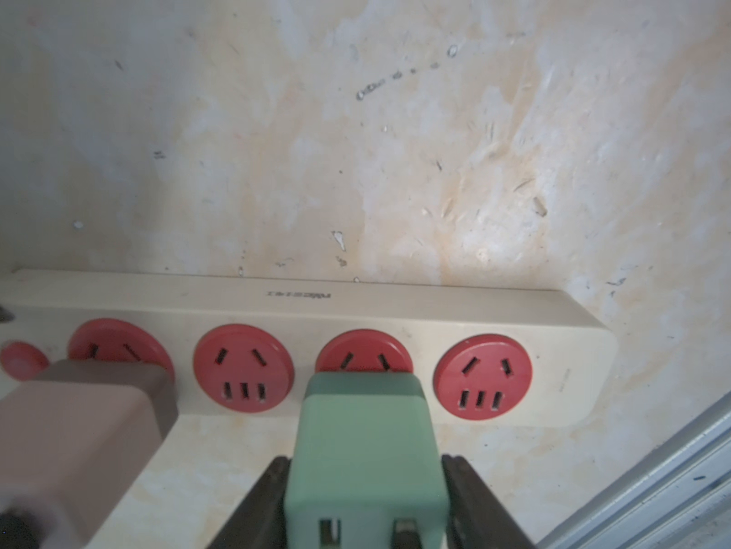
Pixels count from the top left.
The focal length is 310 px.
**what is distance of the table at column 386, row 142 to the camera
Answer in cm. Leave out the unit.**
11.4

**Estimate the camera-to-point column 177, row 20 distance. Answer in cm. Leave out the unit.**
10.0

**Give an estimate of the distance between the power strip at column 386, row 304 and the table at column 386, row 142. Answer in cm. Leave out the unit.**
5.5

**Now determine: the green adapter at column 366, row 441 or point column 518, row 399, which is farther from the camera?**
point column 518, row 399

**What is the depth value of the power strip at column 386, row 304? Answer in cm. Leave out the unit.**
11.4

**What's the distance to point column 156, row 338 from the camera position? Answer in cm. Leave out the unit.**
10.6

